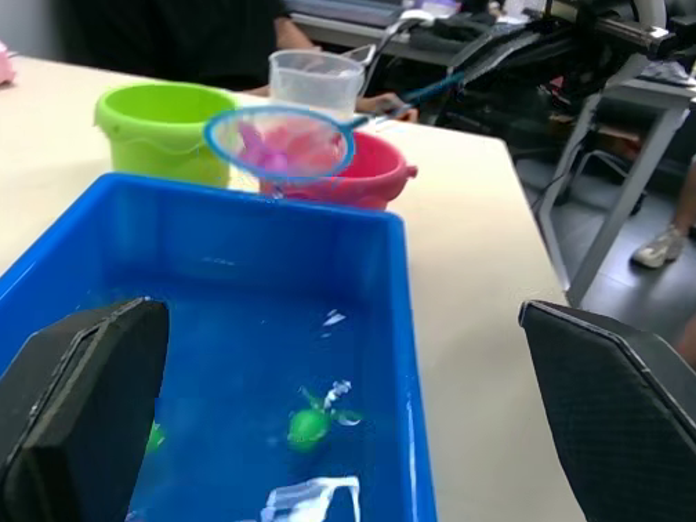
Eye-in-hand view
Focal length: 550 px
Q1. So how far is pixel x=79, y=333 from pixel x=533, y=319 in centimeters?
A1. Approximately 7.4 cm.

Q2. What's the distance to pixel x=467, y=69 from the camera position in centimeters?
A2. Approximately 30.8 cm.

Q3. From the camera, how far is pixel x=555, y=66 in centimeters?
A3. Approximately 31.3 cm.

